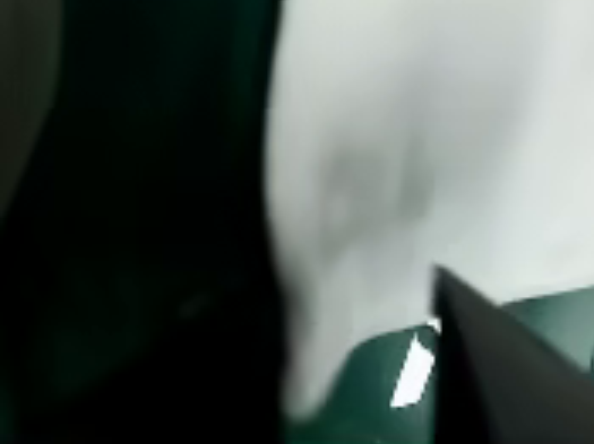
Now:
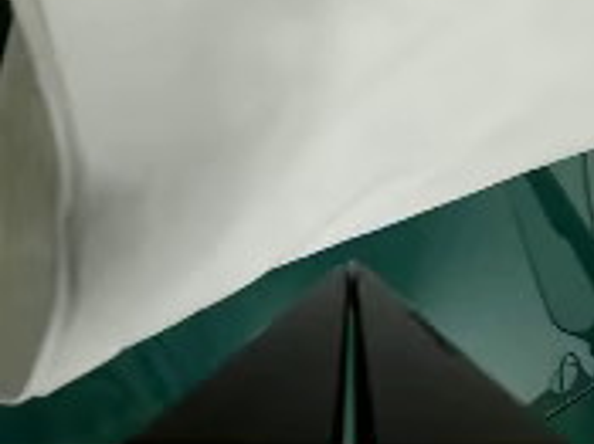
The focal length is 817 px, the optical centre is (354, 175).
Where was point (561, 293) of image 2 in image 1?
out of view
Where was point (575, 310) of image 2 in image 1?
out of view
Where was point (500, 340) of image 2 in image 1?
out of view
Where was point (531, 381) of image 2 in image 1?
out of view
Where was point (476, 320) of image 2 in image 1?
out of view
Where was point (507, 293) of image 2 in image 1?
out of view
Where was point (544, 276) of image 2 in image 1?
out of view
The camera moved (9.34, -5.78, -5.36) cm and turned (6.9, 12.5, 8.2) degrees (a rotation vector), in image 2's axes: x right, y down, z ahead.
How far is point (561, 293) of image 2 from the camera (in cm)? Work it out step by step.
Same point in image 1: out of view, so can't triangulate
Depth ≈ 49.4 cm
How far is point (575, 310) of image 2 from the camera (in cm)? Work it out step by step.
Same point in image 1: out of view, so can't triangulate
Depth ≈ 51.4 cm
